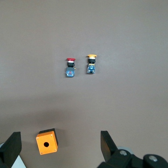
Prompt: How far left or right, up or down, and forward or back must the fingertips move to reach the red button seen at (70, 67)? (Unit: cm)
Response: 1.8 cm to the right / 8.4 cm up / 42.3 cm forward.

